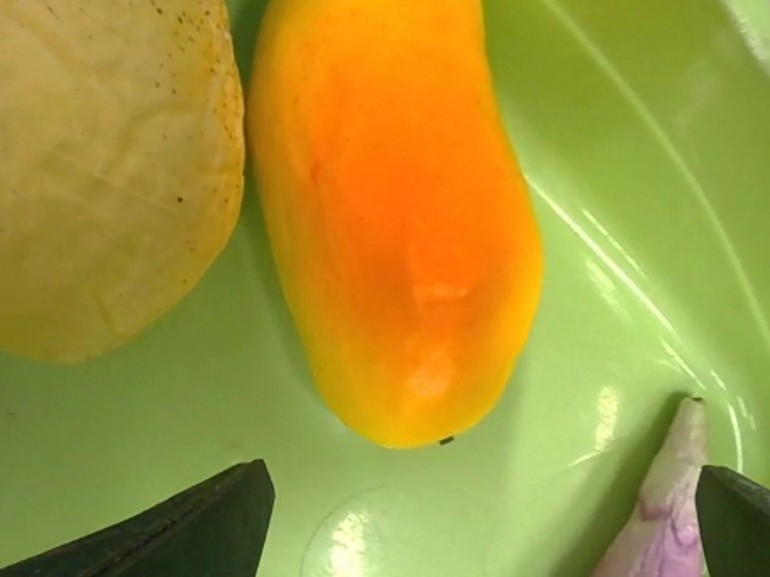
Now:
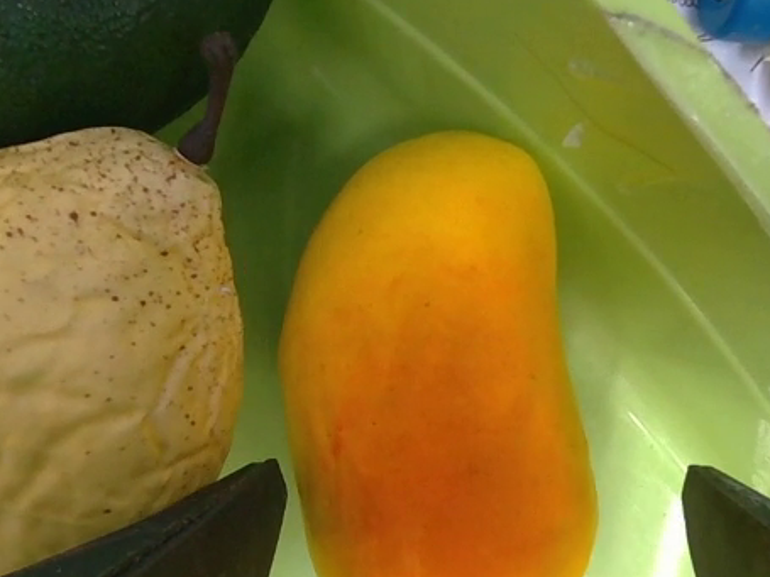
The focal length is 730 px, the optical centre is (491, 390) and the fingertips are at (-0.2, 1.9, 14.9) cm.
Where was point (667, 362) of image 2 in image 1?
[587, 153]
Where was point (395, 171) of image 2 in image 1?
out of view
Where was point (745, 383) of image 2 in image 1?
[655, 139]
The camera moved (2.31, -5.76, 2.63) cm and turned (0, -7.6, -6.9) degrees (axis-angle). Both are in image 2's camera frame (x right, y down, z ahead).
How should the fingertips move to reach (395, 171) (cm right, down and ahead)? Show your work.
Match in image 1: out of view, so can't triangulate
Depth by eye ≈ 13.1 cm
Right of the camera = (x − centre x) × depth / focal length = (395 − 491) × 13.1 / 730 = -1.7 cm
Down from the camera = (y − centre y) × depth / focal length = (171 − 390) × 13.1 / 730 = -3.9 cm
From the fingertips = (right, down, depth) − fingertips = (-1.7, -3.9, 13.1) − (-0.2, 1.9, 14.9) = (-1.5, -5.8, -1.8) cm
Would the fingertips close on that exact spot? no
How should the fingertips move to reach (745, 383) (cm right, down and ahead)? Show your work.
Match in image 1: (655, 139)
Lens distortion: small
Without the rotation = (655, 139) rotated by (0, 7.6, 6.9) degrees = (791, 157)
Parallax in y = 157 − 383 = -226 px
Pixels from centre = 157 − 390 = -233 px
Depth = (focal length × move down − pixels from centre × move ahead) / parallax = (730 × (-5.76) − (-233) × 2.63) / (-226) = (-4204.8 − (-612.79)) / (-226) = -3592.01 / (-226) = 15.9 cm
Right of the camera = (x − centre x) × depth / focal length = (745 − 491) × 15.9 / 730 = 5.5 cm
Down from the camera = (y − centre y) × depth / focal length = (383 − 390) × 15.9 / 730 = -0.2 cm
From the fingertips = (right, down, depth) − fingertips = (5.5, -0.2, 15.9) − (-0.2, 1.9, 14.9) = (5.7, -2.1, 1.0) cm
Would the fingertips close on that exact spot? no
